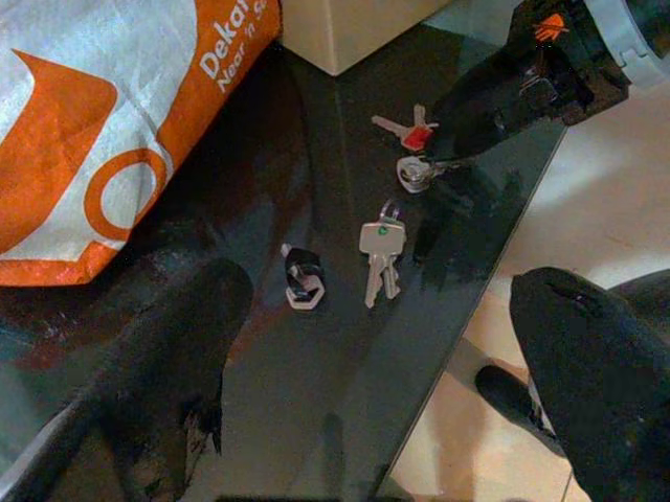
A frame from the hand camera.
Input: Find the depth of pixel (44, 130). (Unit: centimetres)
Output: 21.1 centimetres
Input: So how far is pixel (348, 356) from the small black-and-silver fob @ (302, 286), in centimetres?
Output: 4.9 centimetres
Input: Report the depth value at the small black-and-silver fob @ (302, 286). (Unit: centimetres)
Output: 25.5 centimetres
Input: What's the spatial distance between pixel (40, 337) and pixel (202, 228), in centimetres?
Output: 11.9 centimetres
